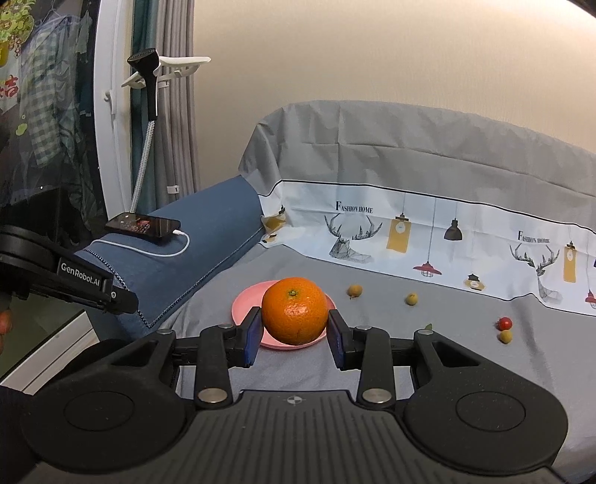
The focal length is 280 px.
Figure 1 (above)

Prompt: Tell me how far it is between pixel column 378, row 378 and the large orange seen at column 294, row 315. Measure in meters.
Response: About 0.061 metres.

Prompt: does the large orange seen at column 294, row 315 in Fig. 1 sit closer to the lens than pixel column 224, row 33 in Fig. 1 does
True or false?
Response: True.

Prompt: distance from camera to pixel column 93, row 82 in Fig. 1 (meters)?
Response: About 0.807 metres.

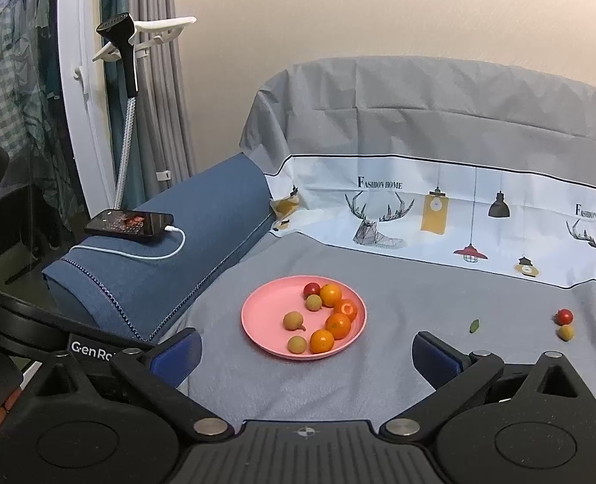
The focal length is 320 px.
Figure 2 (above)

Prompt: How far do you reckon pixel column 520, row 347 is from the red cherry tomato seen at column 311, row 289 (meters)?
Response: About 0.375 metres.

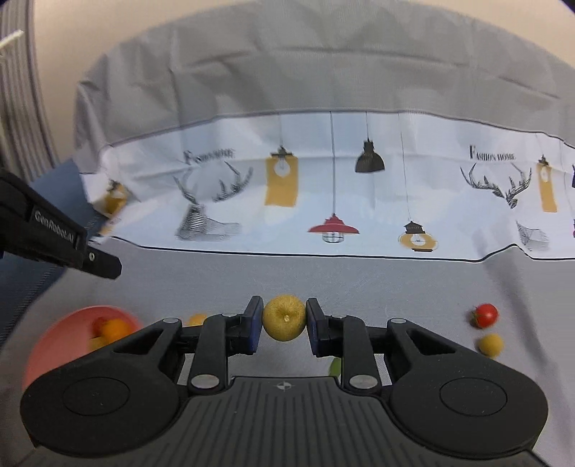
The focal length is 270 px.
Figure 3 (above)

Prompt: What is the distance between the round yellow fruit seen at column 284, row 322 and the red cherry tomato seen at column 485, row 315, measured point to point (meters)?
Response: About 0.265 metres.

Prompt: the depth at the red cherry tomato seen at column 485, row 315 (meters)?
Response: About 0.241 metres.

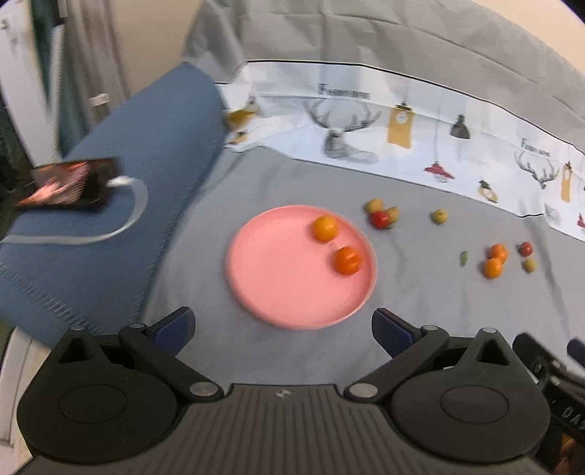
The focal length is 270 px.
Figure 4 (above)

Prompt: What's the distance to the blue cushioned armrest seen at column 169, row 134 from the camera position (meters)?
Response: About 0.371 metres.

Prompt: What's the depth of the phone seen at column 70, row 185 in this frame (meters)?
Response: About 0.235 metres.

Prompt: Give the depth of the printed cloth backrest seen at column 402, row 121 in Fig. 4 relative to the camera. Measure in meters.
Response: About 0.576 metres.

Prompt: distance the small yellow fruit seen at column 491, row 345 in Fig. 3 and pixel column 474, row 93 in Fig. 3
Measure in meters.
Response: About 0.505 metres.

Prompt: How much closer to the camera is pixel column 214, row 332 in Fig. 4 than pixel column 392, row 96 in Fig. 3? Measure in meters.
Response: 0.125 metres.

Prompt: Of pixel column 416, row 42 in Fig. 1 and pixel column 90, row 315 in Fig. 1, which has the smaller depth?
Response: Pixel column 90, row 315 in Fig. 1.

